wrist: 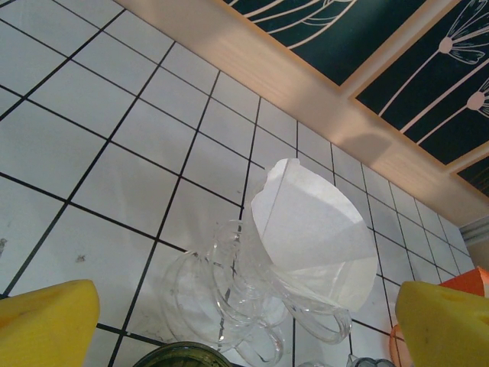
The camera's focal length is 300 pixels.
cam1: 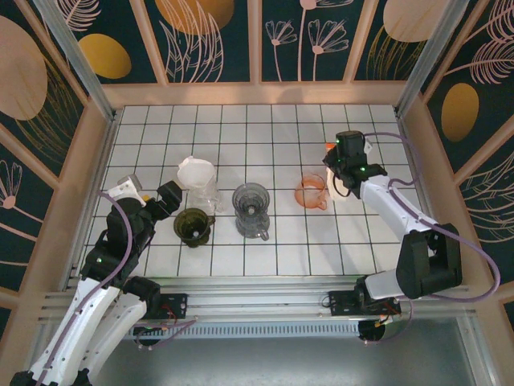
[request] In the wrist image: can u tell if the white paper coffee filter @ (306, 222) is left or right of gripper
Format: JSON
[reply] {"result": "right"}
